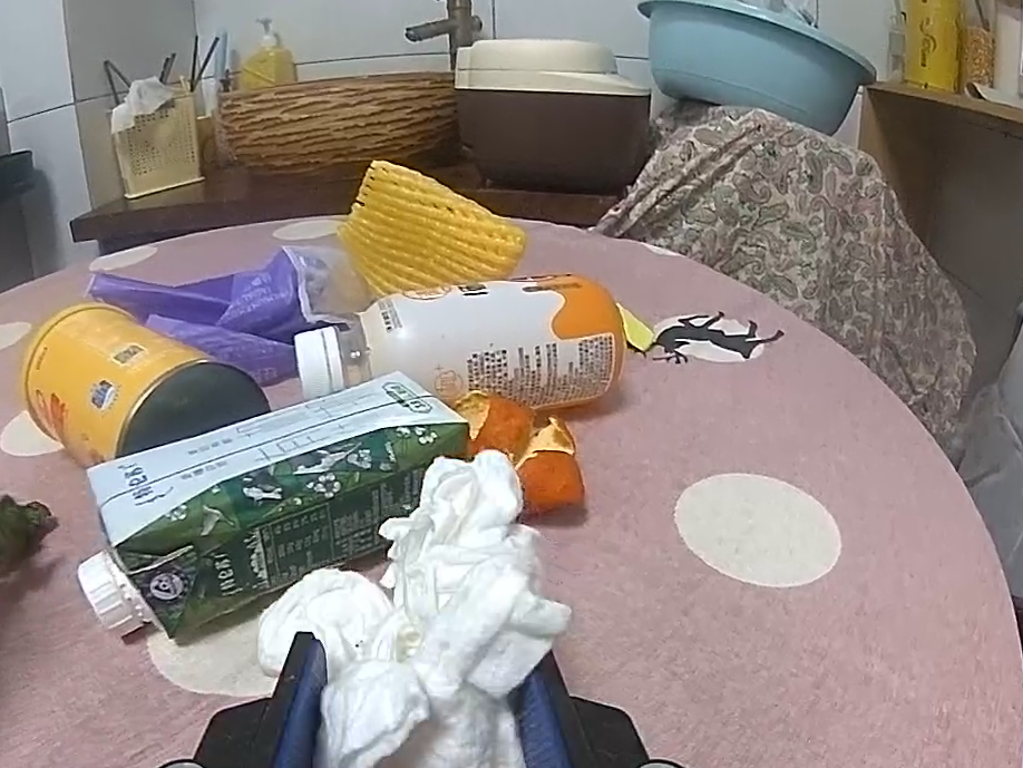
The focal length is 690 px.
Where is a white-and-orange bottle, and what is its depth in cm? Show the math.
Position in the image: (538, 342)
Edges: (298, 367), (623, 335)
Size in pixels = sqrt((623 - 298)**2 + (367 - 335)**2) = 327 px
Real size ~ 14.0 cm
Distance from the camera = focal length * real size / size in pixels = 690 * 14.0 / 327 = 29.5 cm
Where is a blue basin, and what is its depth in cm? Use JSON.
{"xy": [718, 51], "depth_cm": 68.4}
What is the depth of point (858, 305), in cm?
71.9
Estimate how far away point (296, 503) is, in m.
0.20
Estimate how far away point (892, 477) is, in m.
0.26
